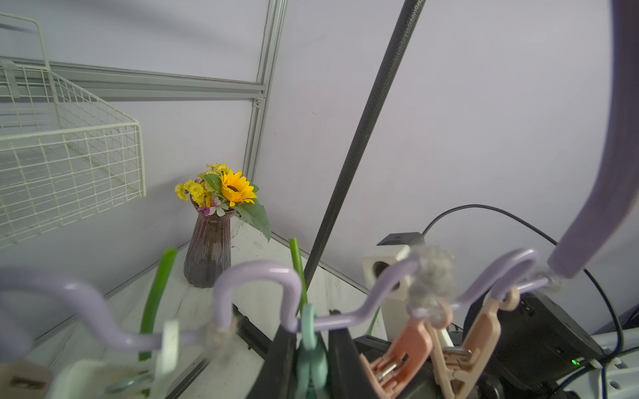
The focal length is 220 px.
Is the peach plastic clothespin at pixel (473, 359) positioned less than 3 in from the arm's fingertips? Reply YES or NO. NO
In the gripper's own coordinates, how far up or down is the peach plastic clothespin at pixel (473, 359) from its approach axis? down by 2.1 in
